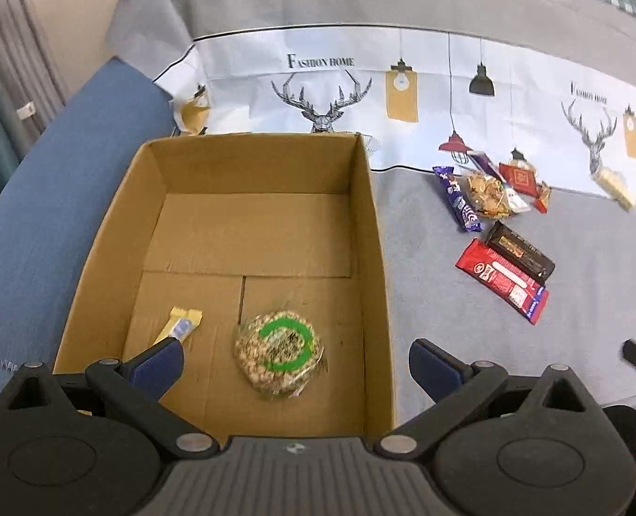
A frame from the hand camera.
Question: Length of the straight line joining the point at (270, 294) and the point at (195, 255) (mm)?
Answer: 110 millimetres

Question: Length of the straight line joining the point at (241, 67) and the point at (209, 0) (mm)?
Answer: 150 millimetres

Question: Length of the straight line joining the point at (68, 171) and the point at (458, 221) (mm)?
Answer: 528 millimetres

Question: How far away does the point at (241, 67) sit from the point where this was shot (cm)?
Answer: 55.8 centimetres

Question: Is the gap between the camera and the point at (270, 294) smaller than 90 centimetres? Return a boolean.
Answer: True

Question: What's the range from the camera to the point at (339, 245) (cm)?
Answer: 42.2 centimetres

